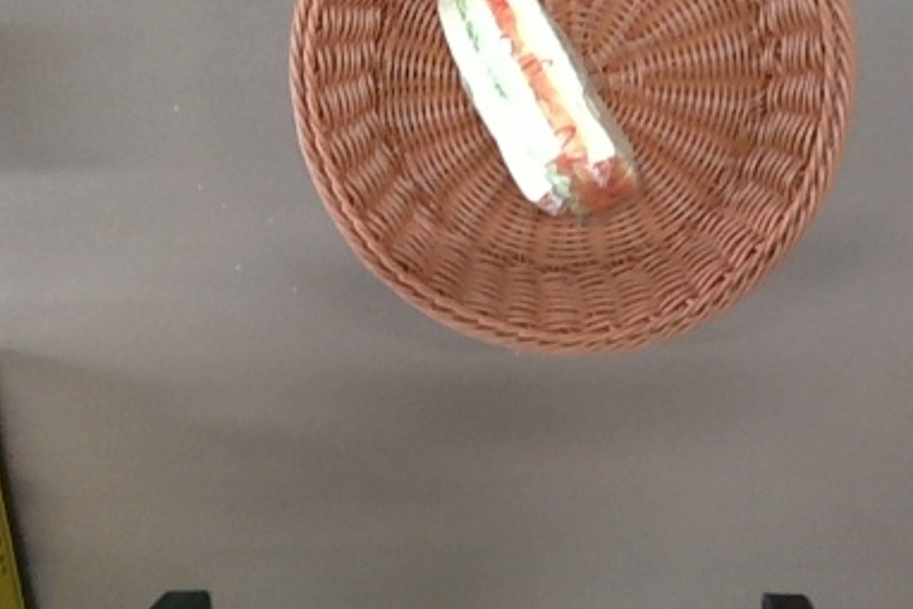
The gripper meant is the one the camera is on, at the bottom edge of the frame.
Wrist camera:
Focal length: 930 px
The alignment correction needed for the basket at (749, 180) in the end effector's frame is 11.9 centimeters to the right and 6.5 centimeters up.
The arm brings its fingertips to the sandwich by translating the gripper 0.0 centimeters to the right, 11.2 centimeters up and 29.4 centimeters forward.
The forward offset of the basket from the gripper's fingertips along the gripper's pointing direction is 37.3 centimeters.
